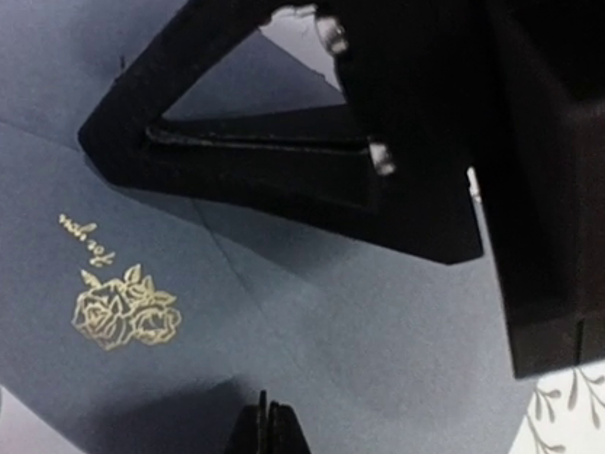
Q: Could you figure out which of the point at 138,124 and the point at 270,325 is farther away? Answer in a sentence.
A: It would be the point at 270,325.
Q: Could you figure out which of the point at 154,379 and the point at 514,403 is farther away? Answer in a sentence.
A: It would be the point at 514,403.
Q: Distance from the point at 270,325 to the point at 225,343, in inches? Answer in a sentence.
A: It's about 0.4 in.
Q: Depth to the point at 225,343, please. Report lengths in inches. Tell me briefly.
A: 4.1 in or so.
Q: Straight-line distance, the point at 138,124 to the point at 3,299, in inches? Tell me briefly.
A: Close to 1.9 in.
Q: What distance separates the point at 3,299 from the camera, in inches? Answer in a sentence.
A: I'd estimate 3.6 in.
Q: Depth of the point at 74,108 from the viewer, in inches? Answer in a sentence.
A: It's 4.2 in away.
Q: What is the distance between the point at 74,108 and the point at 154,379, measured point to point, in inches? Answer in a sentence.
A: They're about 2.6 in apart.
